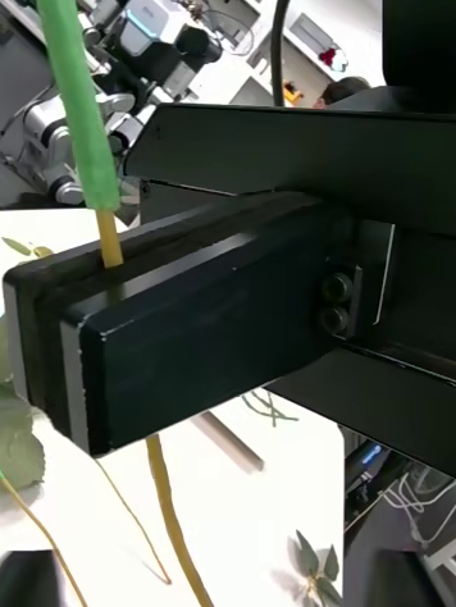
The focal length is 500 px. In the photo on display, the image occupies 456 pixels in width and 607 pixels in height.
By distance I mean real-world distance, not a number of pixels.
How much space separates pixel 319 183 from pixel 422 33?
0.218 ft

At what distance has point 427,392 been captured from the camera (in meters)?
0.092

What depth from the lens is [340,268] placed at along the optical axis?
89 mm

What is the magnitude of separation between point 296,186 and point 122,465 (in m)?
0.490

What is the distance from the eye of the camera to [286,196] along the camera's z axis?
96mm

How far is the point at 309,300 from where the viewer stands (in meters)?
0.088

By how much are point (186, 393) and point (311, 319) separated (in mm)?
30

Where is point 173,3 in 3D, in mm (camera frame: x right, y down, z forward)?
(-217, -1198, 2007)

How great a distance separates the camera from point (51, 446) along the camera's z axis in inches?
19.05

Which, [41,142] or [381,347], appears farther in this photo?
[41,142]

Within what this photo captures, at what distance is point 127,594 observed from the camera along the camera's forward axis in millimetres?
416

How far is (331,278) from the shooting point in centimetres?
8.9

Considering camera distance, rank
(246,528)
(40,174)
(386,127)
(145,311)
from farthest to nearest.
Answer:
(40,174) > (246,528) > (386,127) > (145,311)

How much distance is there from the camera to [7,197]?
2.111m

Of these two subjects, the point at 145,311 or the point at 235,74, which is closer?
the point at 145,311

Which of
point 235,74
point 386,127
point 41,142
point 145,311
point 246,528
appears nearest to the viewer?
point 145,311

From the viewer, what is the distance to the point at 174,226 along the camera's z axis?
8.3 cm

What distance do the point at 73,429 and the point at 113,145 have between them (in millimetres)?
2095

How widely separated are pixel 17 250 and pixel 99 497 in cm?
39.8

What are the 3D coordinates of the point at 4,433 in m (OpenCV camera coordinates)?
(-0.202, 0.118, 0.444)

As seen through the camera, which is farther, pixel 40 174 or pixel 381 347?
pixel 40 174

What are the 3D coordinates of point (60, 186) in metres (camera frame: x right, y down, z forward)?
(-0.753, -0.528, 2.253)
